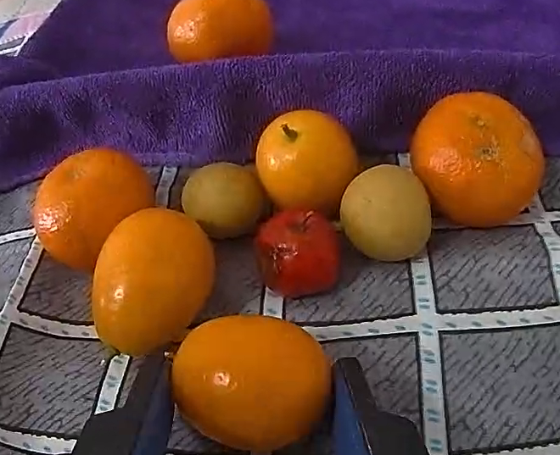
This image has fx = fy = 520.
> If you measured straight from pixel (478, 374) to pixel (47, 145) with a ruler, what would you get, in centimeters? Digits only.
17.0
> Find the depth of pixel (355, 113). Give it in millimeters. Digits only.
164
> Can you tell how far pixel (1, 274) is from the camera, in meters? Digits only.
0.165
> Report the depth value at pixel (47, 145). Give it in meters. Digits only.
0.188
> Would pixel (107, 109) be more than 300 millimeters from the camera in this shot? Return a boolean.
false
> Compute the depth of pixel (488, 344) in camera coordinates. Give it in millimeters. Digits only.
128
